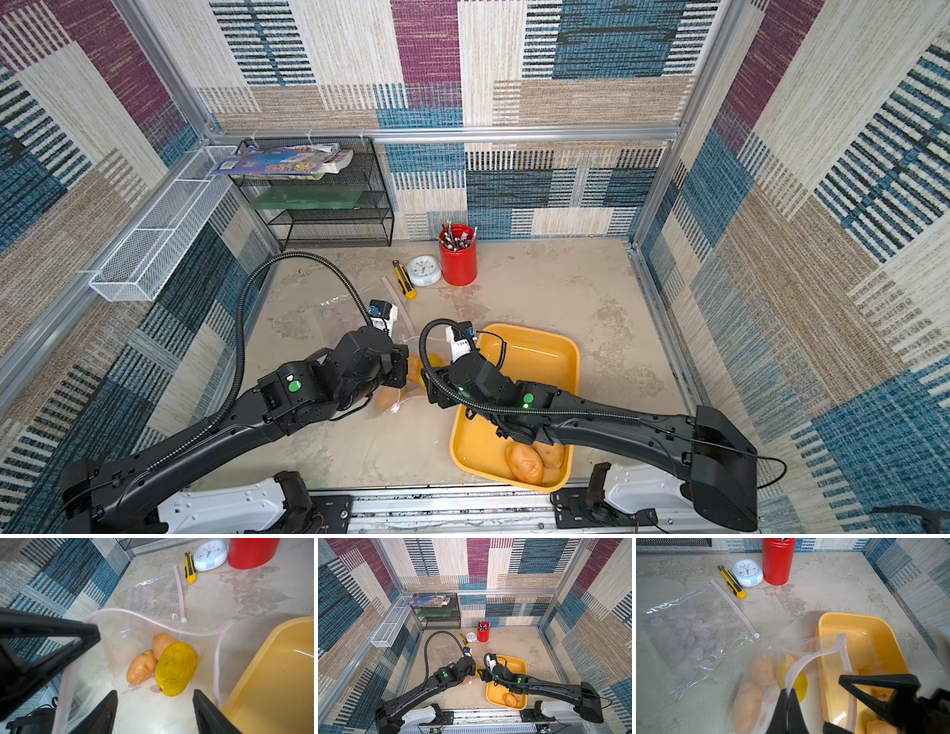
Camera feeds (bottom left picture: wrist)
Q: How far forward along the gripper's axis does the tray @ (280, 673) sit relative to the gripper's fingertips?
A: roughly 8.4 cm
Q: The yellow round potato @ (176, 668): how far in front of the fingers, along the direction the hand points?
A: roughly 6.9 cm
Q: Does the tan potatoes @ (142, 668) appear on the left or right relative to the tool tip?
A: left
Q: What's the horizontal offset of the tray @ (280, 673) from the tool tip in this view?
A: right: 21.9 cm
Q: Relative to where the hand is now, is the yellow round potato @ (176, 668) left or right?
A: right
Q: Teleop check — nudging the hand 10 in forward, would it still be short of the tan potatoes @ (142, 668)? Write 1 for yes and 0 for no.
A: 0
